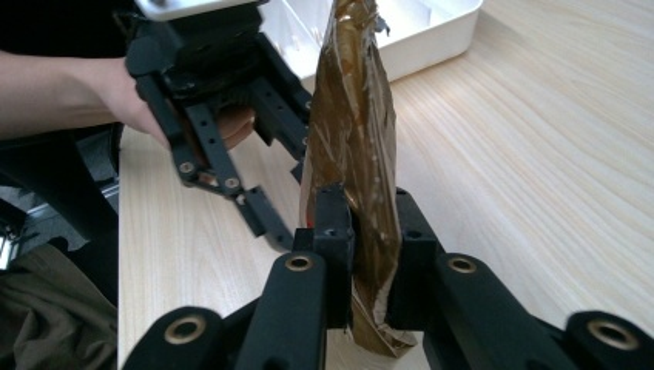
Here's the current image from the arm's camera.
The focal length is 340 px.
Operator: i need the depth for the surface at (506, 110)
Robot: ~290 mm
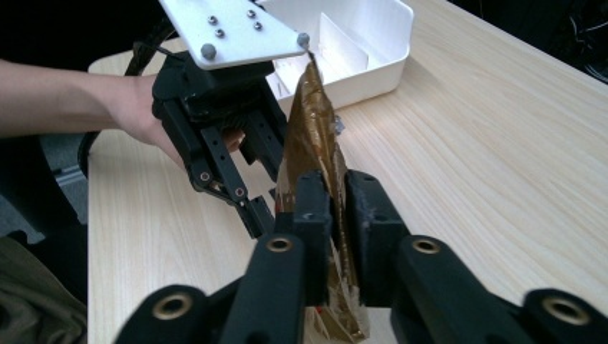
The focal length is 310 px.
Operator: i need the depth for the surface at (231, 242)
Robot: ~282 mm
